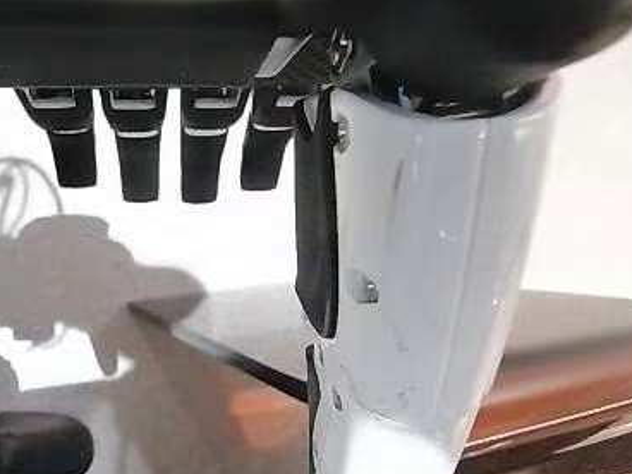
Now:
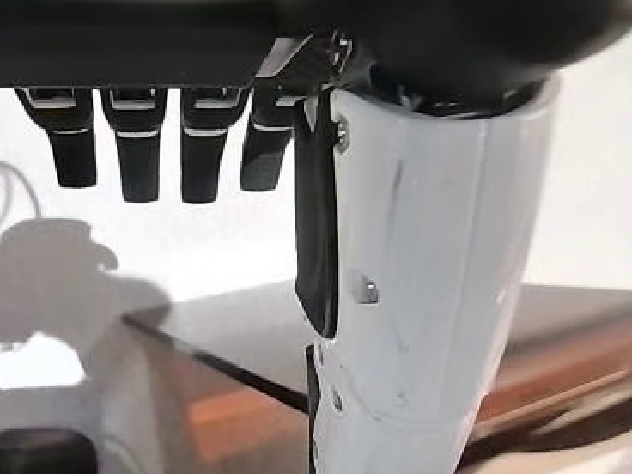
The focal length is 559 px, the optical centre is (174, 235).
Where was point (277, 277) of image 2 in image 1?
hidden
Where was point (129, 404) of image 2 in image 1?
[131, 395]
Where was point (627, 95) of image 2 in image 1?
out of view
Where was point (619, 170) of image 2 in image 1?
out of view
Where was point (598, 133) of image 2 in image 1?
out of view
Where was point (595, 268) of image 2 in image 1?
out of view
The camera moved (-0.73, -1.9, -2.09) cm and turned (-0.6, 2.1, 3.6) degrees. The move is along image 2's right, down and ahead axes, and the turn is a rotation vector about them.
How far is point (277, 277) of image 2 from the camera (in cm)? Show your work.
Same point in image 1: hidden, so can't triangulate
Depth by eye: about 62.9 cm
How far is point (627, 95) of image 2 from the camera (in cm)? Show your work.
Same point in image 1: out of view, so can't triangulate
Depth by eye: about 77.9 cm
